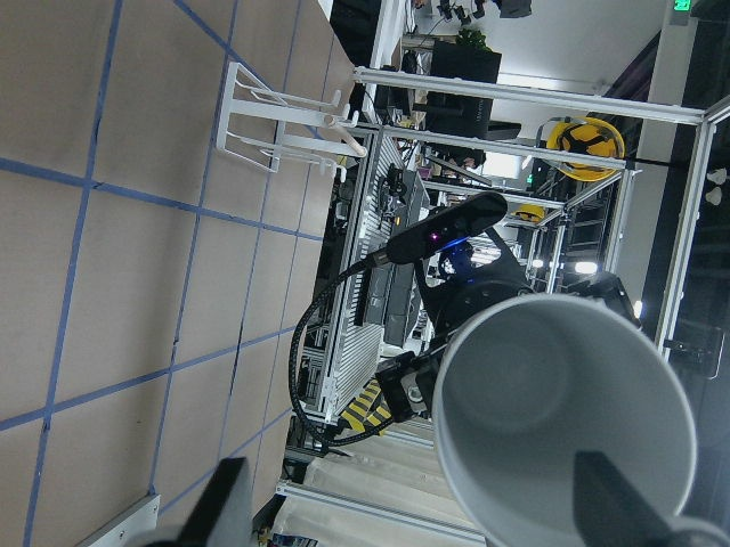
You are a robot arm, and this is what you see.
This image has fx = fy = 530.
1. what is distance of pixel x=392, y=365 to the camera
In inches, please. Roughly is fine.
About 11in.
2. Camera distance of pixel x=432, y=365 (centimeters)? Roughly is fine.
About 24cm.
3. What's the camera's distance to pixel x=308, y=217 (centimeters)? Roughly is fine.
About 130cm.
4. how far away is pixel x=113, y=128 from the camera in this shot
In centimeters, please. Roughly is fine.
About 57cm.
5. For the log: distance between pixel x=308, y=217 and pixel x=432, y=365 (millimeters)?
About 1095mm.
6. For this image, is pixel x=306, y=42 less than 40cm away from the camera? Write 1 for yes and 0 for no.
0
